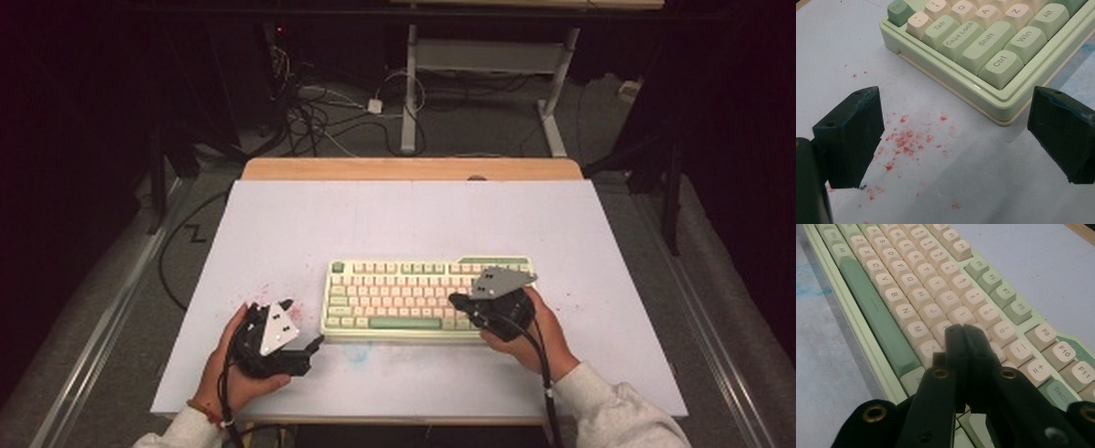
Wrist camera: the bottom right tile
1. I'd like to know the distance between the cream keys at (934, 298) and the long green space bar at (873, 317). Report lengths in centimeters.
It's about 5.3 centimetres.
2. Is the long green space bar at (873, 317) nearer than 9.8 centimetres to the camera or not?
No.
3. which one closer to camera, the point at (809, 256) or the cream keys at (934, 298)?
The cream keys at (934, 298) is nearer.
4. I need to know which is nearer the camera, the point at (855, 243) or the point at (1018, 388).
Going with the point at (1018, 388).
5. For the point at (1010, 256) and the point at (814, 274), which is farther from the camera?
Looks like the point at (1010, 256).
